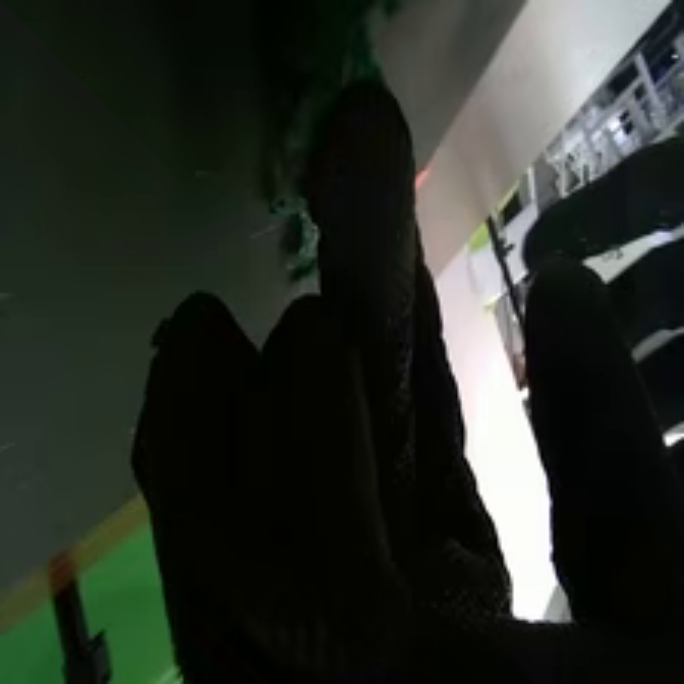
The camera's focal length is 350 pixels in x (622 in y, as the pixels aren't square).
### Work out how far the spot at (62,603) is from the camera's viewpoint.
A. 36.0 cm
B. 17.5 cm
C. 25.1 cm
D. 12.2 cm
A

